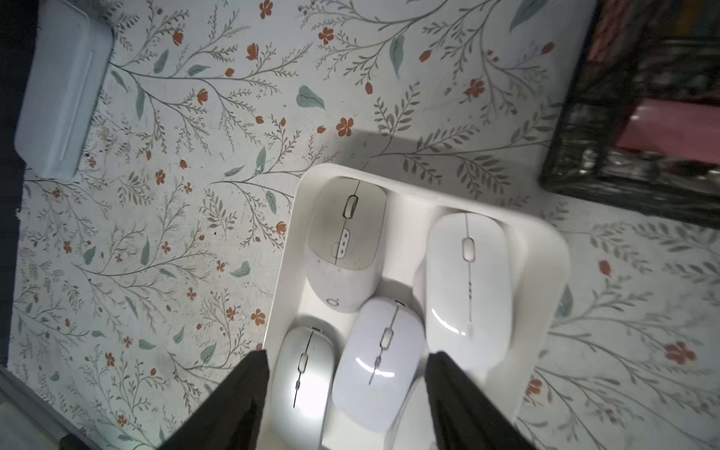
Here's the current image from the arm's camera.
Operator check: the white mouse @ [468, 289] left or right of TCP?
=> right
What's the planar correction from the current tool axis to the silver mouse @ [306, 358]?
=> 44 mm left, then 119 mm down
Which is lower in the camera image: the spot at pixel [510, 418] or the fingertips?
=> the spot at pixel [510, 418]
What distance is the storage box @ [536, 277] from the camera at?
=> approximately 166 mm
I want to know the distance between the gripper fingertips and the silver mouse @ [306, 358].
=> approximately 157 mm
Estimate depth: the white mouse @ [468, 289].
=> approximately 174 mm
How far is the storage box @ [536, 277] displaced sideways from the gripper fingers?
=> 120 mm right
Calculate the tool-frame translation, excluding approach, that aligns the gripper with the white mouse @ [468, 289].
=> 79 mm right, then 28 mm down
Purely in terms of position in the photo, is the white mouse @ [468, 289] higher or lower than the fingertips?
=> higher
